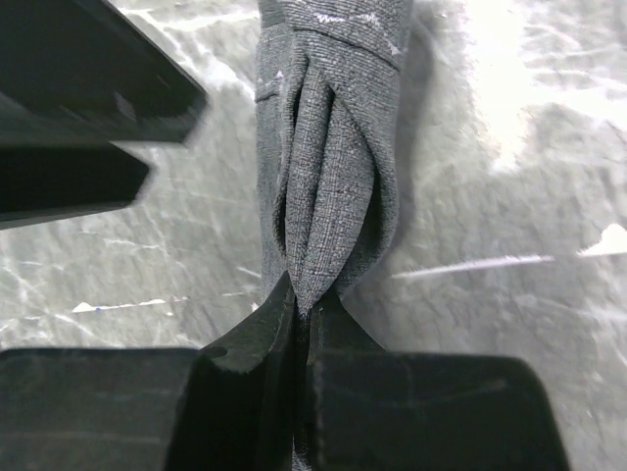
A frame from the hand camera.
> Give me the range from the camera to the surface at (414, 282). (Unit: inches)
6.6 inches
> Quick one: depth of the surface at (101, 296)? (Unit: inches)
9.9 inches
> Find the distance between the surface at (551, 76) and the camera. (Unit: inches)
5.5 inches
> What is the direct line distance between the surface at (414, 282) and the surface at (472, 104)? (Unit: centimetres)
7.7 centimetres
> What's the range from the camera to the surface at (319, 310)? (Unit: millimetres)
101 millimetres
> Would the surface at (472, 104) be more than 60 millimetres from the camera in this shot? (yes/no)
Yes
